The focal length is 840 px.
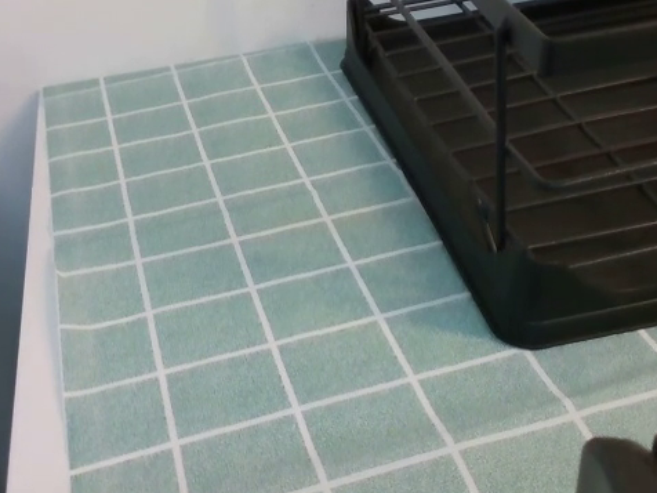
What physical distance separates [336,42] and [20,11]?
19.8 centimetres

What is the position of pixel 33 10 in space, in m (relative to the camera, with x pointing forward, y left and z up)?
(0.518, 0.178, 0.143)

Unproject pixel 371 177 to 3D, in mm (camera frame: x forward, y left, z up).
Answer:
(438, -23, 36)

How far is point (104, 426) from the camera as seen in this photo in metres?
0.313

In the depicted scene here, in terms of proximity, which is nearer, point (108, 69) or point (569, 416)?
point (569, 416)

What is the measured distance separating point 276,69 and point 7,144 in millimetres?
186

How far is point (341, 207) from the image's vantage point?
41.7cm

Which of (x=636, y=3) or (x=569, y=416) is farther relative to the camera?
(x=636, y=3)

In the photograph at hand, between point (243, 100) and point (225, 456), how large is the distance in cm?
27.3

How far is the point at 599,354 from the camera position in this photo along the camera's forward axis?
326 mm

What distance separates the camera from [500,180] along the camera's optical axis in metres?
0.311

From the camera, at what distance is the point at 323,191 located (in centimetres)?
43.0

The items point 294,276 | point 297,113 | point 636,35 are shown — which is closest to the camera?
point 636,35

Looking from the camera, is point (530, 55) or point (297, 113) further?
point (297, 113)

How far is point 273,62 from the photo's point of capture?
21.70 inches

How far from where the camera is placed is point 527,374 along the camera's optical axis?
32.0 centimetres

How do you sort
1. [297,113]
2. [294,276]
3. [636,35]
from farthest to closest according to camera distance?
1. [297,113]
2. [294,276]
3. [636,35]

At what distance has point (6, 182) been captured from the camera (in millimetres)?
577

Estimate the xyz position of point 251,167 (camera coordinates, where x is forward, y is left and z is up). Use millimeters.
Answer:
(453, 41, 42)

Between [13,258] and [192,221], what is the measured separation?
0.827 ft

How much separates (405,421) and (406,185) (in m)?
0.157

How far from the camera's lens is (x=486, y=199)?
1.128ft

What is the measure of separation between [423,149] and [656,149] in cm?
11.9
